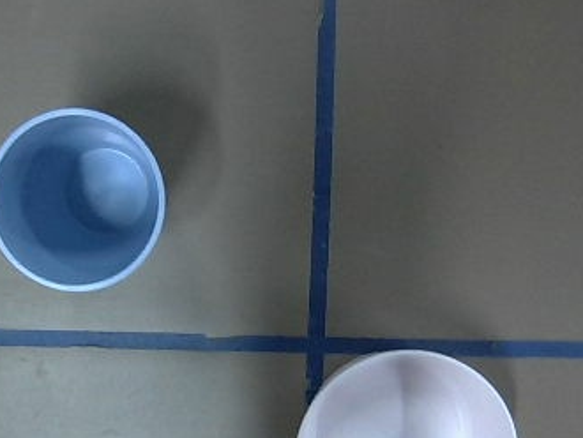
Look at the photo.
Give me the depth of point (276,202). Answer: Approximately 466 mm.
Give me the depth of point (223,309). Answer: Approximately 468 mm.
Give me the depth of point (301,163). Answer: Approximately 466 mm.
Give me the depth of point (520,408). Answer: Approximately 489 mm.
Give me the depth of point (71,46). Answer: Approximately 448 mm.
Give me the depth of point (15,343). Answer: Approximately 456 mm.
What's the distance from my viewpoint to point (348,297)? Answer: The depth is 474 mm.
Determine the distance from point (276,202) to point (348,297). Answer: The distance is about 69 mm.
